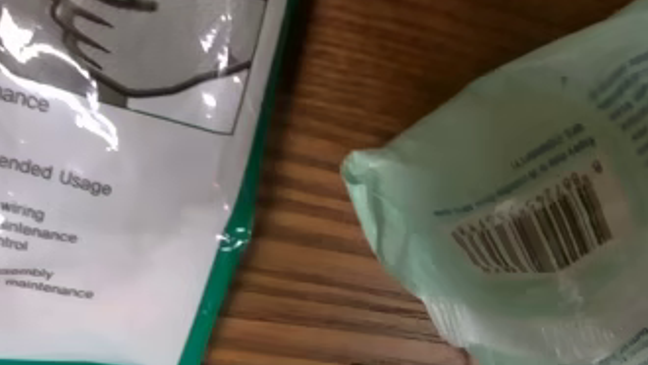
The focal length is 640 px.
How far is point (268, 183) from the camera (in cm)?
12.8
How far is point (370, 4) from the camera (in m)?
0.117
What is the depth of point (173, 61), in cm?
9.9
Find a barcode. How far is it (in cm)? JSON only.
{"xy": [531, 238], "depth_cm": 10.3}
